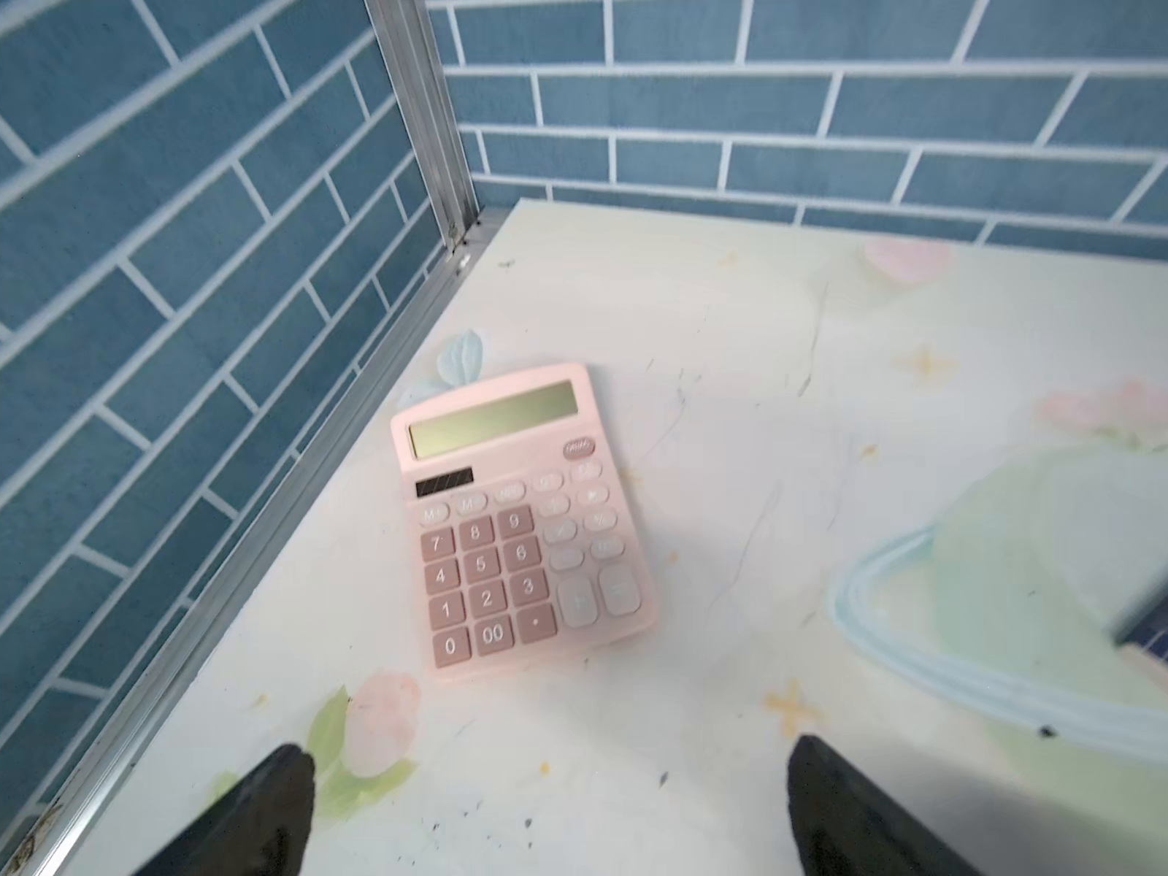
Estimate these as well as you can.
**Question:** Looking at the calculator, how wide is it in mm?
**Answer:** 114

